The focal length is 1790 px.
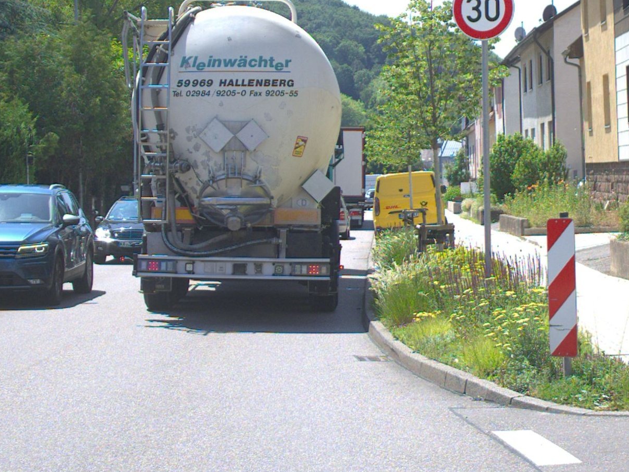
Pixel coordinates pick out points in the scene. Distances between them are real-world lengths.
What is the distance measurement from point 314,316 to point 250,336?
3.38m

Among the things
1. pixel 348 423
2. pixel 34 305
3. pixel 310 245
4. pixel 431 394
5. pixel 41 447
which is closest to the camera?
pixel 41 447

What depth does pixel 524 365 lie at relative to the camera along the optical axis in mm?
13552

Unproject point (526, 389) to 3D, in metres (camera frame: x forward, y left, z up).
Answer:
(12.95, -1.53, -1.10)

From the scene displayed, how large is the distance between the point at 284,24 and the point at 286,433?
33.2ft

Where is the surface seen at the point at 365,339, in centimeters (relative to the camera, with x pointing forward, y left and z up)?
(1917, -54, -110)

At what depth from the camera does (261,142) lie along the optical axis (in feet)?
67.9

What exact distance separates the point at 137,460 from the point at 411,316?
27.4 ft

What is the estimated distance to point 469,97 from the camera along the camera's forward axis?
24.9m

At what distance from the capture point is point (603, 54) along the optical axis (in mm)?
53312

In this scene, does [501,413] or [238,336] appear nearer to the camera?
[501,413]

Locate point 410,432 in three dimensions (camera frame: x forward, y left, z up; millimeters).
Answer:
(11432, -610, -1244)

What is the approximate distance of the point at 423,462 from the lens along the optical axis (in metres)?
10.1

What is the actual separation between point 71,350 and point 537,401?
250 inches

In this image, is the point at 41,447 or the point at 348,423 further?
the point at 348,423

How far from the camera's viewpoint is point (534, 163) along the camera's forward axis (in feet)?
178

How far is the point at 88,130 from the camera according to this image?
5050 cm

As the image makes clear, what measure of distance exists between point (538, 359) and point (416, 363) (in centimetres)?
286

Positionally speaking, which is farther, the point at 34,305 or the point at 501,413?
the point at 34,305

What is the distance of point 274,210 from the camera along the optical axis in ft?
68.6

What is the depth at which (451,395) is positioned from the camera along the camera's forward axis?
1362 cm

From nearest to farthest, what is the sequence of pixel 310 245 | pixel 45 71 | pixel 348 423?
pixel 348 423
pixel 310 245
pixel 45 71

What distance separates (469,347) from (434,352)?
1.25ft
